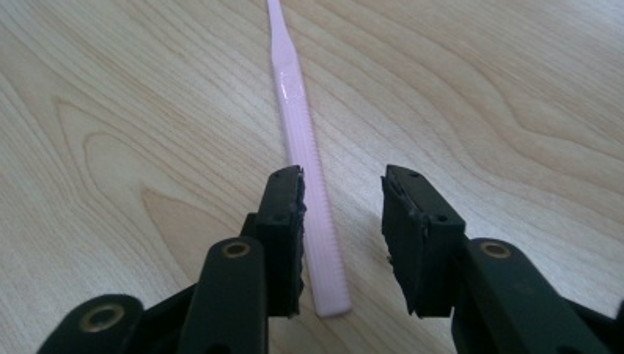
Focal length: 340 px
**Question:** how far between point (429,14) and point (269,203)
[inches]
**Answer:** Approximately 5.1 inches.

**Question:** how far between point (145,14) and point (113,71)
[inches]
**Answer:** Approximately 1.4 inches.

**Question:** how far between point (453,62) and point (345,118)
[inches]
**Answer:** Approximately 2.2 inches.

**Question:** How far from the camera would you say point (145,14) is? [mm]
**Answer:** It's roughly 178 millimeters from the lens.

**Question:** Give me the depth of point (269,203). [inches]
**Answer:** Looks like 3.2 inches.

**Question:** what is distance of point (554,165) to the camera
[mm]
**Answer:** Maybe 131 millimeters.

